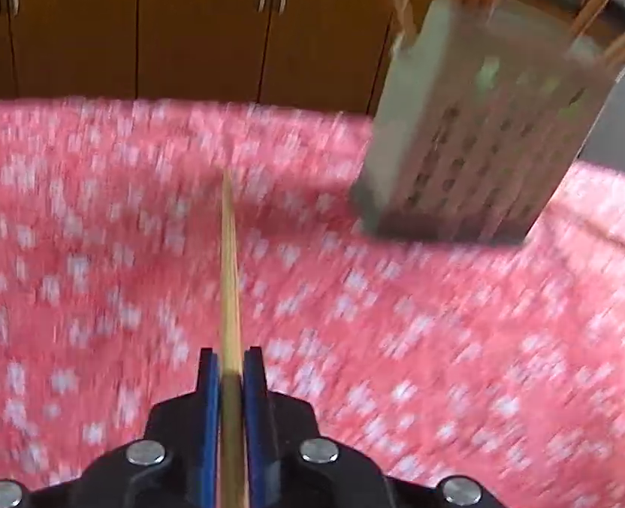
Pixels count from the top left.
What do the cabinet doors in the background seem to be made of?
They seem to be made of brown wood.
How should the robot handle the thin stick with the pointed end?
Hold it firmly but gently, and keep the pointed end away from people.
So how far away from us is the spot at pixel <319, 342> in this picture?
21.1 centimeters
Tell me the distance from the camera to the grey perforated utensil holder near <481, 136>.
23.4 centimeters
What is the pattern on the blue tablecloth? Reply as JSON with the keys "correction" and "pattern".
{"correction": "The cloth is pinkish red, not blue.", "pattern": "small white flower-like shapes"}
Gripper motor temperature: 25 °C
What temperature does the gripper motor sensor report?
The gripper motor temperature is 25 °C.
